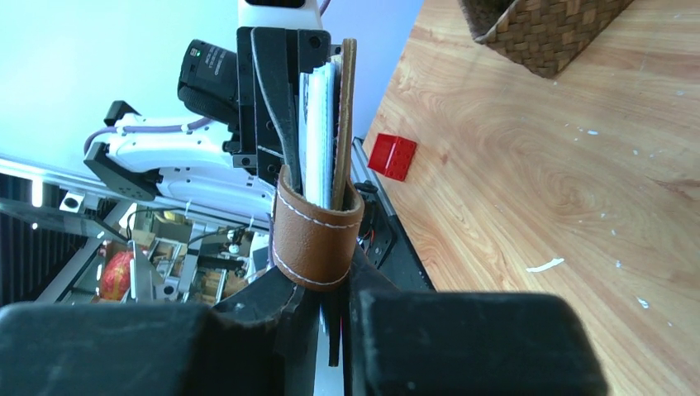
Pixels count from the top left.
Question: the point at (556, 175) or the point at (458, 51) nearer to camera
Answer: The point at (556, 175)

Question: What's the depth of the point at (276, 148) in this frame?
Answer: About 237 millimetres

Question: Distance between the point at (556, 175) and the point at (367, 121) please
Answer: About 581 millimetres

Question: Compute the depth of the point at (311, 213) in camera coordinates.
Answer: About 90 millimetres

